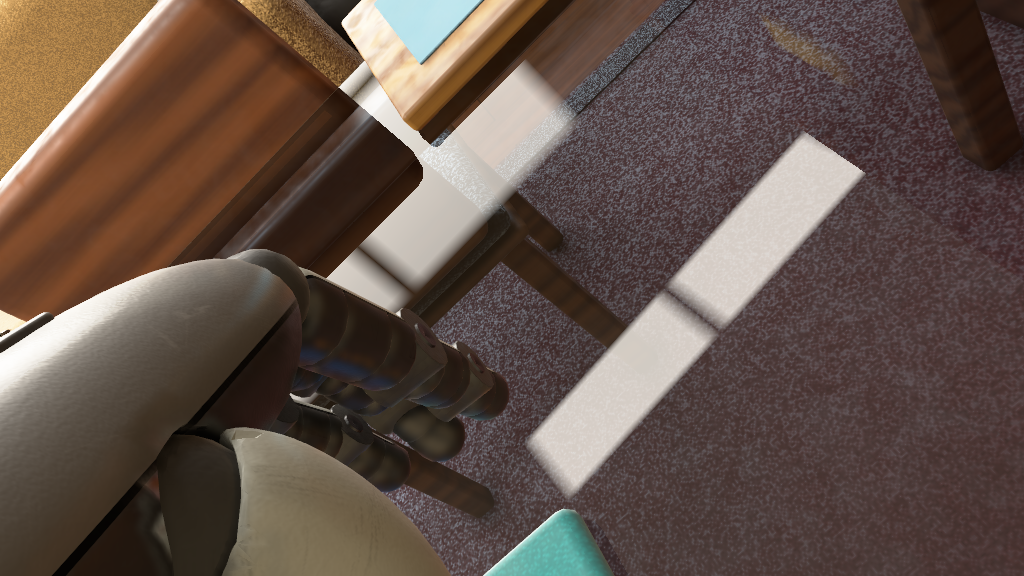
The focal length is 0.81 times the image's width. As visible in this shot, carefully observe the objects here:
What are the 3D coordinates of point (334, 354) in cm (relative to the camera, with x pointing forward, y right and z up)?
(12.9, -2.7, -1.0)

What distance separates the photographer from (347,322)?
129mm

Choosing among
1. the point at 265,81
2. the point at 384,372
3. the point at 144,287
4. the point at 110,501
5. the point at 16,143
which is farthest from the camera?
the point at 16,143

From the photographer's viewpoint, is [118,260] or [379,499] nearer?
[379,499]

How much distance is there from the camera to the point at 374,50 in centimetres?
77.0

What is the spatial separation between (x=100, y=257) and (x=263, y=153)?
7.75 inches

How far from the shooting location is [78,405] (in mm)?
69

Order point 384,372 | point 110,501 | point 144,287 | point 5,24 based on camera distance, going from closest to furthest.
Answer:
point 110,501
point 144,287
point 384,372
point 5,24

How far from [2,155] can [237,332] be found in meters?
2.491

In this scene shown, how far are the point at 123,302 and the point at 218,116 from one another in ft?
2.570

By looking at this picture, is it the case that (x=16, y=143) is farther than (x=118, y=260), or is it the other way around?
(x=16, y=143)

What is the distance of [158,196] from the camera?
2.744 feet

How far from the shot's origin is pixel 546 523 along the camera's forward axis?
1.333 feet

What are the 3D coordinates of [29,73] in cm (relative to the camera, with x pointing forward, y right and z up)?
(209.8, -121.2, 53.9)

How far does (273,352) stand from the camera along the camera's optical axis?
9.6 centimetres

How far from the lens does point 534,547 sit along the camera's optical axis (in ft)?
1.321

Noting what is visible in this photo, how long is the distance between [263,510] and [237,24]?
783mm

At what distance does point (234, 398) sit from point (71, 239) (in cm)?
85.0

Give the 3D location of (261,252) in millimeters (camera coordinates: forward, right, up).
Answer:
(119, -36, 5)

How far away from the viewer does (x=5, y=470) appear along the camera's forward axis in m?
0.060

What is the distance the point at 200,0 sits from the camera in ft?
2.458

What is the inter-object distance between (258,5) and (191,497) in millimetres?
1787

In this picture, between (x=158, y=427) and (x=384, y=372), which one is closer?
(x=158, y=427)
